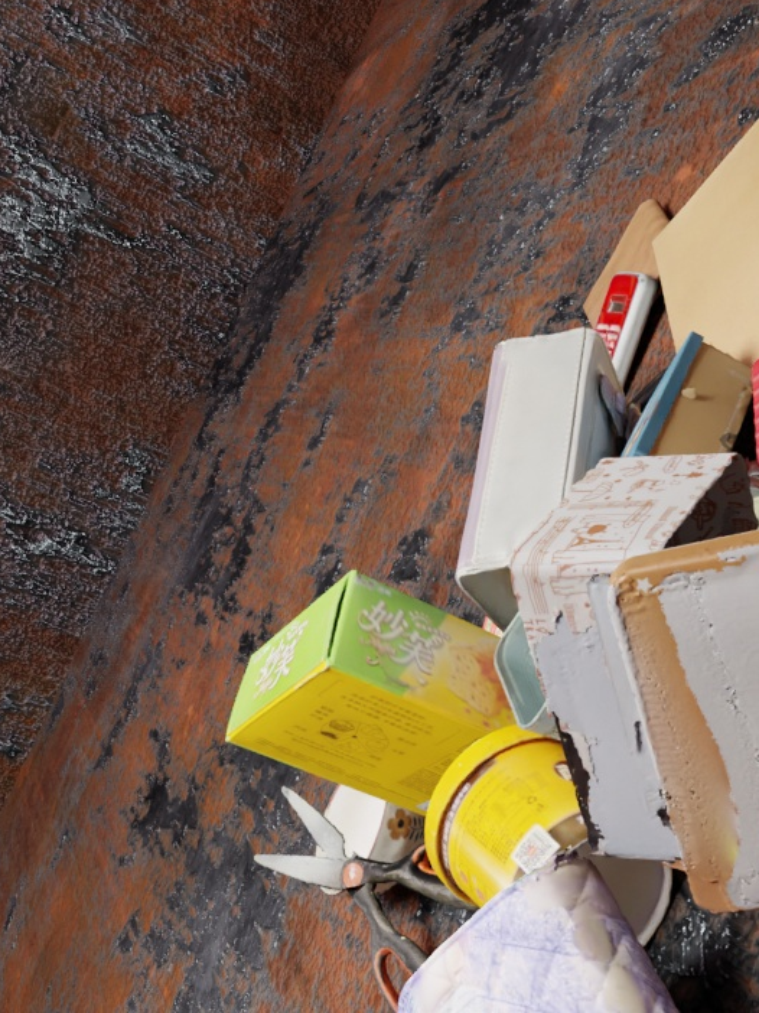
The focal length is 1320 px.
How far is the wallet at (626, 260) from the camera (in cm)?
112.3
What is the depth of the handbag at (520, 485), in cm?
91.9
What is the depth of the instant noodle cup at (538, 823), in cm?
77.1
